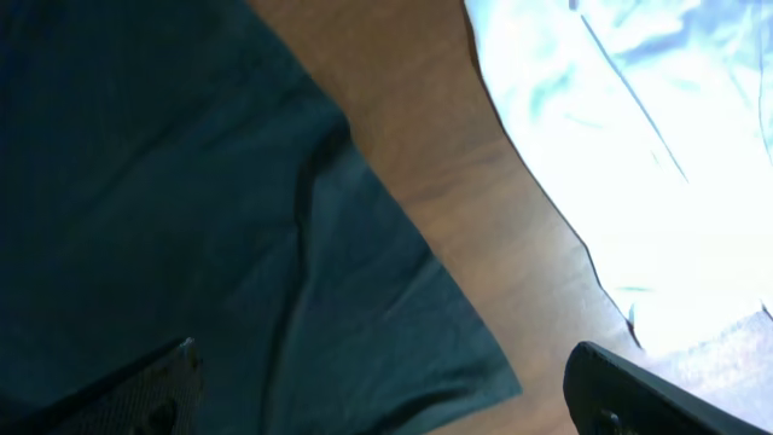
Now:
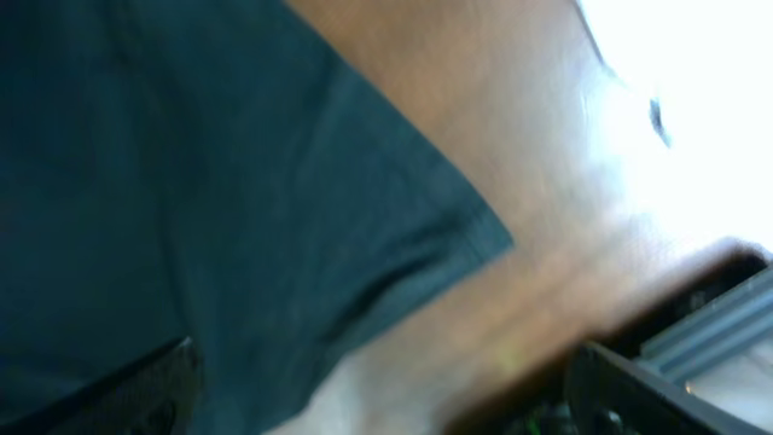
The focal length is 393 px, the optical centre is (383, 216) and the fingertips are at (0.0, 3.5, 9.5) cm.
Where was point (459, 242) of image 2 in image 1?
[483, 385]
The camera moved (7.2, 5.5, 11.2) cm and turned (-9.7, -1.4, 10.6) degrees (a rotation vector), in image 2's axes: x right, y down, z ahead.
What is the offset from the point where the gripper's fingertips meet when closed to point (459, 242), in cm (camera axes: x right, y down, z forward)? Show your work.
In image 1: (483, 385)
Lens distortion: small
Corrected for the turn = (483, 385) rotated by (9.7, 1.4, -10.6) degrees = (510, 291)
Shift in x = 510 - 459 = 51 px
Pixels from centre = 510 - 383 = 127 px
Depth = (focal length * move right - pixels from centre * move ahead) / shift = (393 * 7.2 - 127 * 11.2) / 51 = (2829.6 - 1422.4) / 51 = 1407.2 / 51 = 27.6 cm
Right of the camera = (x - centre x) * depth / focal length = (459 - 383) * 27.6 / 393 = 5.3 cm
Down from the camera = (y - centre y) * depth / focal length = (242 - 216) * 27.6 / 393 = 1.8 cm
Offset = (right, down, depth) - fingertips = (5.3, 1.8, 27.6) - (0.0, 3.5, 9.5) = (5.3, -1.7, 18.1) cm
Between the fingers? no
